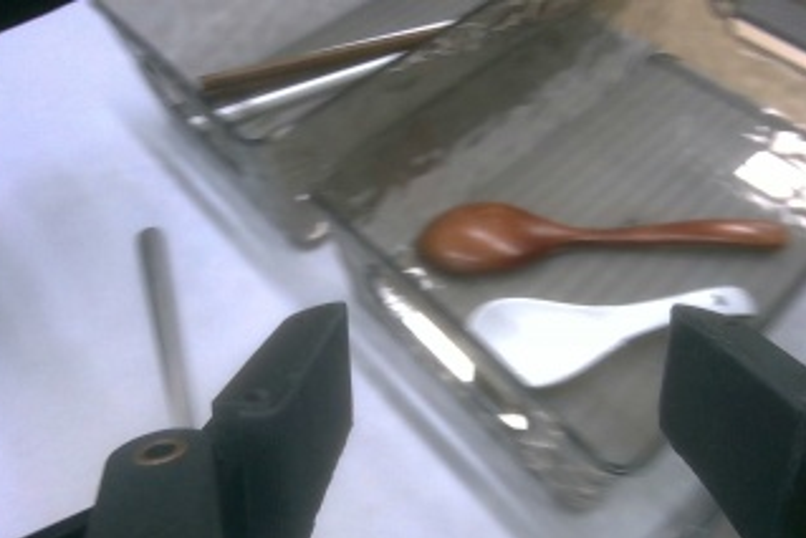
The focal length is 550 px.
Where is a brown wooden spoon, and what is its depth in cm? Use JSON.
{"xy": [486, 236], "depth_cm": 26.6}
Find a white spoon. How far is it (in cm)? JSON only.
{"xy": [549, 337], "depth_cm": 23.7}
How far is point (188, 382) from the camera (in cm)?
25.1
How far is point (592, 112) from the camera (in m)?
0.329
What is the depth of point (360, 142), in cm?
25.7
